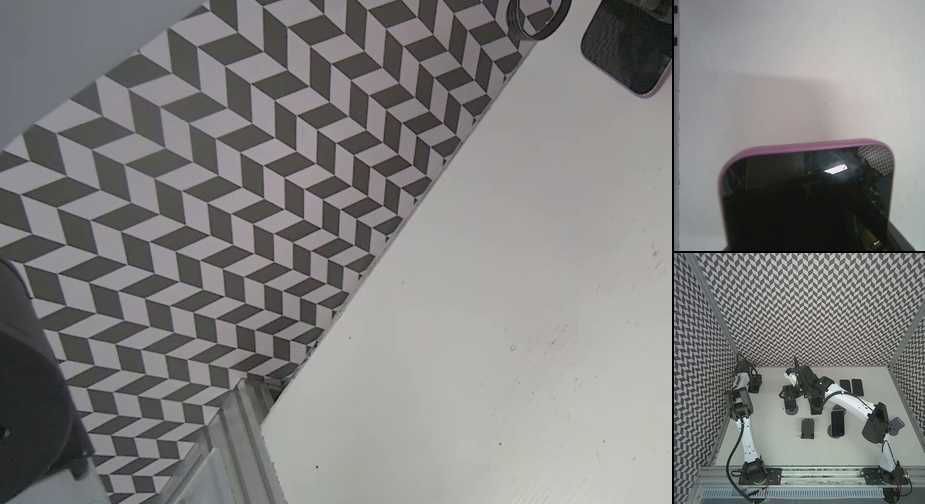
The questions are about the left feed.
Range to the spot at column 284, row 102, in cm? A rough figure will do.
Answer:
47 centimetres.
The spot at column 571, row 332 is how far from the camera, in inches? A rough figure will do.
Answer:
12 inches.
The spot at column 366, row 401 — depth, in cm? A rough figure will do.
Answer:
45 centimetres.
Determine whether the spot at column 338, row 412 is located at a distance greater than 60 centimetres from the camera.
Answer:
No.
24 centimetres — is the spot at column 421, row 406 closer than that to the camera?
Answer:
No.
